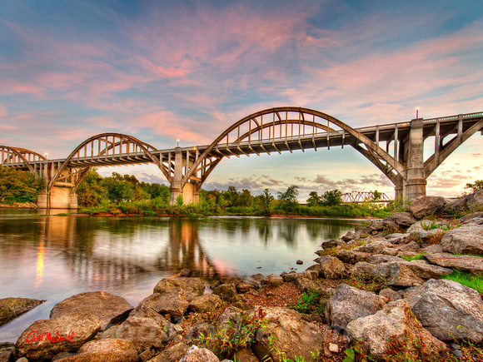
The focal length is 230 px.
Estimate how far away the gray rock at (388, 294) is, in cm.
395.4
